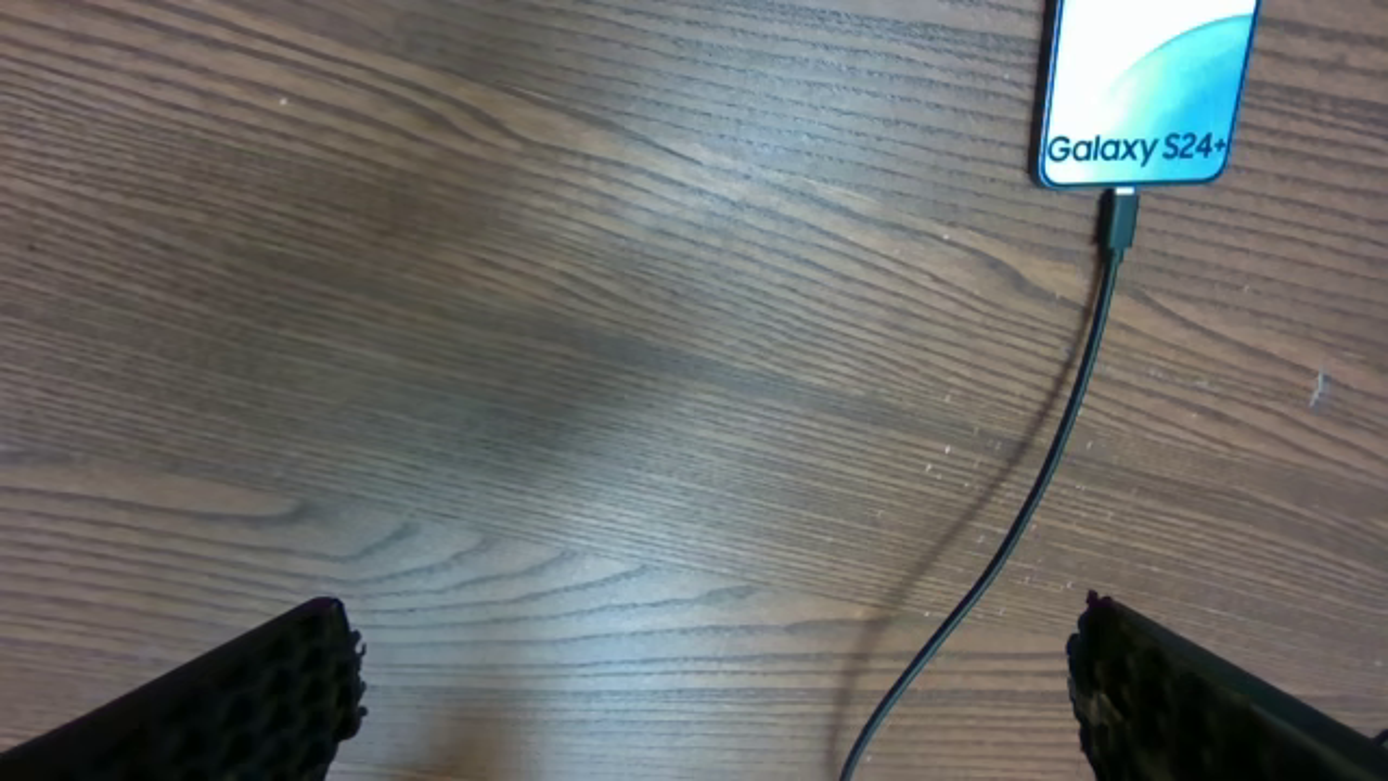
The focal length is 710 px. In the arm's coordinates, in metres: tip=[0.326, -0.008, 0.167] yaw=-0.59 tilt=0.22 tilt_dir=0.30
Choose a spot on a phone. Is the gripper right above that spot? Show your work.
Phone: at (1144, 55)
Where the gripper would land: (627, 348)
Offset right in the image ~ 0.181 m
Offset up in the image ~ 0.105 m
Image right, in the arm's axes = (cos(yaw), sin(yaw)) = (cos(-0.59), sin(-0.59)) = (0.831, -0.556)
Image up, in the arm's axes = (-sin(yaw), cos(yaw)) = (0.556, 0.831)
Move = offset right * image right + offset up * image up = 0.181 * (0.831, -0.556) + 0.105 * (0.556, 0.831) = (0.209, -0.013) m
Goal = tip + move = (0.326, -0.008) + (0.209, -0.013) = (0.535, -0.021) m
Distance to move = sqrt(0.209**2 + (-0.013)**2) = 0.209 m
Lined up (within 0.02 m)? 0.209 >= 0.02, so no
